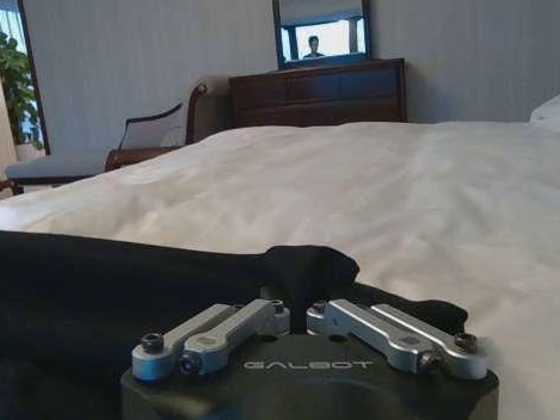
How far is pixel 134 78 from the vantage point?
388.3 centimetres

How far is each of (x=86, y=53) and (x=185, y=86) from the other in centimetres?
100.5

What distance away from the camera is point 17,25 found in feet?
14.96

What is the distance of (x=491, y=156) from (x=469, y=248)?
0.32 meters

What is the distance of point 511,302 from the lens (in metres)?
0.31

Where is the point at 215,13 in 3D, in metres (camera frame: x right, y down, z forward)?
(-0.499, -1.523, 3.534)

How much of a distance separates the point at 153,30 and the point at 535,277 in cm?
390.2

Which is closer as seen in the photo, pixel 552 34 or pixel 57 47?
pixel 552 34

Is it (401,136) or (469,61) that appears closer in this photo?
(401,136)

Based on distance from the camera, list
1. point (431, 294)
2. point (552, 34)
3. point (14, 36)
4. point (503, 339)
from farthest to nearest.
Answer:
point (14, 36) > point (552, 34) > point (431, 294) > point (503, 339)

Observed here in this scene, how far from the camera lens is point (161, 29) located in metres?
3.70

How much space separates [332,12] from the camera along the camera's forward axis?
3.26 meters

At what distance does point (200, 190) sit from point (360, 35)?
2930mm

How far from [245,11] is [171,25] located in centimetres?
64.6

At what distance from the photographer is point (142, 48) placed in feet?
12.44

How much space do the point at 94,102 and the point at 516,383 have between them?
4.34 metres

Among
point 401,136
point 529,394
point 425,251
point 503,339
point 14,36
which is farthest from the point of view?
point 14,36

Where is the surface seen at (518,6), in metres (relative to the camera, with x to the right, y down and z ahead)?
(1.534, -1.310, 2.956)

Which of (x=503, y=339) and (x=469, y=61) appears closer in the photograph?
(x=503, y=339)

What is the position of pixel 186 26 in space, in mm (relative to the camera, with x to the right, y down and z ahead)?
(-741, -1461, 3633)

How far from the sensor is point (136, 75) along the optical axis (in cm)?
387.3

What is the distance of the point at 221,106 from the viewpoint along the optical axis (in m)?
3.29

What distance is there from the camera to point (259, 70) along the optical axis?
3.55m
